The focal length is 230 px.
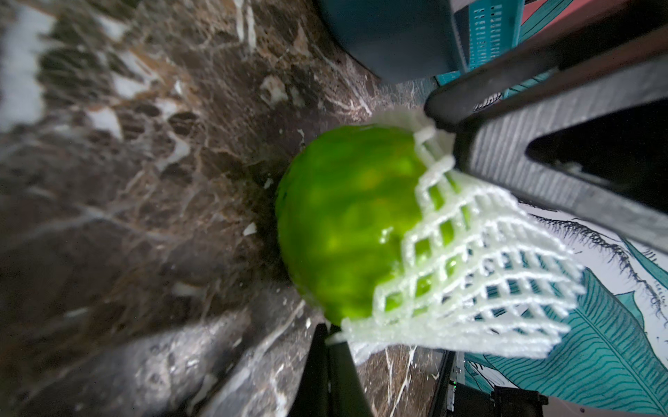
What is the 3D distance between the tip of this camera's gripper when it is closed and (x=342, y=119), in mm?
116

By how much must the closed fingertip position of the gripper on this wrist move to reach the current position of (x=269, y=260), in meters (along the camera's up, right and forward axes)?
(0.027, -0.025, 0.006)

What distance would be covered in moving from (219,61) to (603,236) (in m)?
0.764

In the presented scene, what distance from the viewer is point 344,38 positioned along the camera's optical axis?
0.454 feet

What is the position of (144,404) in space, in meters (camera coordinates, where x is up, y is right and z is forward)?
(-0.052, -0.050, 0.064)

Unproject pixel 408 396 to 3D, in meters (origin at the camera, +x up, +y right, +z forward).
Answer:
(-0.199, 0.088, 0.255)

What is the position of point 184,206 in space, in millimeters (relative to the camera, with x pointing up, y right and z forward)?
(-1, -45, 73)

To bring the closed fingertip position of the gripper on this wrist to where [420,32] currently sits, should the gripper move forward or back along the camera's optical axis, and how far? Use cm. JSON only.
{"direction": "forward", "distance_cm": 2.8}

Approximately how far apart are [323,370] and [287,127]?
0.092m

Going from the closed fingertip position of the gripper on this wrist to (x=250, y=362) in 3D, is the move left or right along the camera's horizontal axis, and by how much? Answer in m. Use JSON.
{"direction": "left", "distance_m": 0.030}

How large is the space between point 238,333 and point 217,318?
0.038ft

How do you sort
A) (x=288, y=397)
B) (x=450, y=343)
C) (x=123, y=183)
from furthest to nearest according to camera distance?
1. (x=288, y=397)
2. (x=450, y=343)
3. (x=123, y=183)

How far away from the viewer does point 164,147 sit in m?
0.069

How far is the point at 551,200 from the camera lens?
6.6 centimetres

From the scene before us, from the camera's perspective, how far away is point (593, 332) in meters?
0.514

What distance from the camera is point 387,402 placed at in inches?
8.06

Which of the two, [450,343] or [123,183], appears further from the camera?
[450,343]

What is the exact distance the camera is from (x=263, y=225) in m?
0.099

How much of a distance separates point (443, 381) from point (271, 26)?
20.13 inches

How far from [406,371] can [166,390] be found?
25.2 centimetres

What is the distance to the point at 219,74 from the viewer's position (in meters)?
0.084

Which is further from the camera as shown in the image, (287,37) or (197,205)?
(287,37)

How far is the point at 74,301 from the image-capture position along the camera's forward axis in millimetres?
54

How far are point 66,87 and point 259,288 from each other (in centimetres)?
7.9

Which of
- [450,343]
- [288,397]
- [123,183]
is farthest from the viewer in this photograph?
[288,397]

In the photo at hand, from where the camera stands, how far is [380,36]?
0.130 metres

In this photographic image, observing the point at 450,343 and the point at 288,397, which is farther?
the point at 288,397
